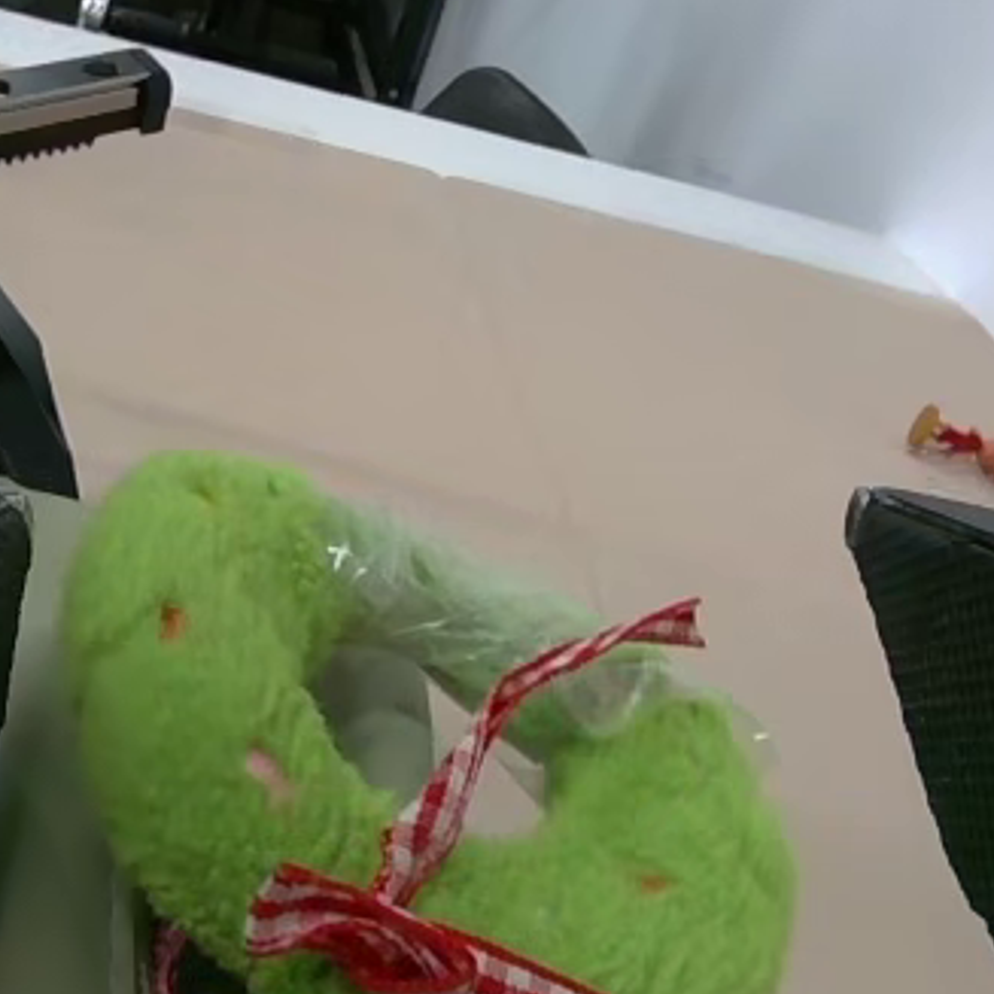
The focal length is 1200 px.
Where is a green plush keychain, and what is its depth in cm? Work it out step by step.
Position in the image: (576, 962)
Edge pixels: (78, 679), (793, 919)
Size in pixels = √((793 − 78)² + (919 − 679)²) = 754 px
Real size ≈ 7.2 cm
Depth = focal length × real size ÷ size in pixels = 1200 × 7.2 ÷ 754 = 11.5 cm
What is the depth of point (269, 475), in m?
0.13
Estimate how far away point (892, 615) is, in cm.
9.6
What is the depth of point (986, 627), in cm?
8.1
